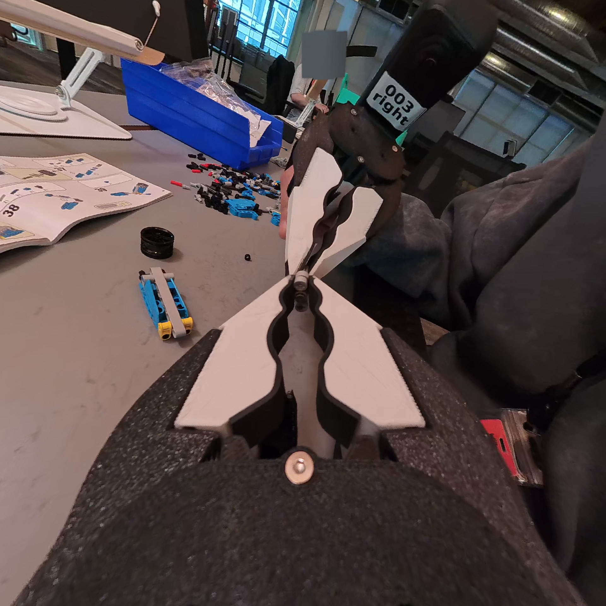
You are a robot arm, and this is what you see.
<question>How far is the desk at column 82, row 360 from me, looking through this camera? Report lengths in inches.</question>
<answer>6.7 inches</answer>
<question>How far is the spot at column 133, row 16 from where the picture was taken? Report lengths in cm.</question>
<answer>36.8 centimeters</answer>
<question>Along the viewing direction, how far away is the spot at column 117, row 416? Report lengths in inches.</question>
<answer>6.1 inches</answer>
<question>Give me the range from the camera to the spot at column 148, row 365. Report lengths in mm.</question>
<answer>184 millimeters</answer>
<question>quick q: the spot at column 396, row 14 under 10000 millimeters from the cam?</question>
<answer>Yes</answer>
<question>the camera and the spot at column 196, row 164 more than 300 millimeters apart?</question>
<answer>Yes</answer>
